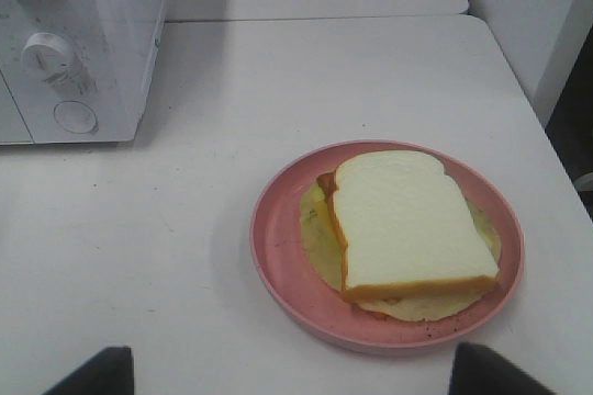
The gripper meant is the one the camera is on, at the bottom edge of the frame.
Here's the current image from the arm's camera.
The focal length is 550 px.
Q: my fingertips and the round button @ (x=74, y=115): how far apart?
(1) 912 mm
(2) 102 mm
(3) 212 mm
(4) 440 mm
A: (4) 440 mm
Q: How much more forward travel do the fingers need to be level with the pink plate @ (x=286, y=271)?
(1) 1990 mm
(2) 556 mm
(3) 294 mm
(4) 1052 mm
A: (3) 294 mm
